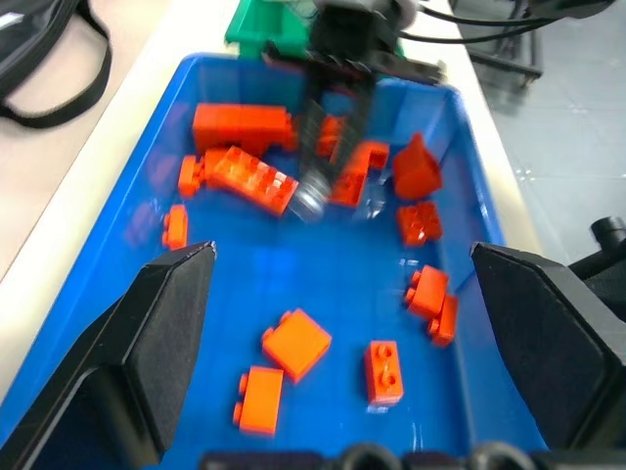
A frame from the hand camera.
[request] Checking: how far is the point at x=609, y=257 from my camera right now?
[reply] around 540 millimetres
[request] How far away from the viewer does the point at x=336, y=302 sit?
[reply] around 246 millimetres
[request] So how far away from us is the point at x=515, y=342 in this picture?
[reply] around 80 millimetres
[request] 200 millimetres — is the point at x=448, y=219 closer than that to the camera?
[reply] no
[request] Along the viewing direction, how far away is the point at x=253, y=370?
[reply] around 202 millimetres
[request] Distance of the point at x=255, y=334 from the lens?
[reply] around 228 millimetres
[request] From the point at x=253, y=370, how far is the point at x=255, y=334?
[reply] around 29 millimetres
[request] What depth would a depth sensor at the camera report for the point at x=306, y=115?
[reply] around 254 millimetres
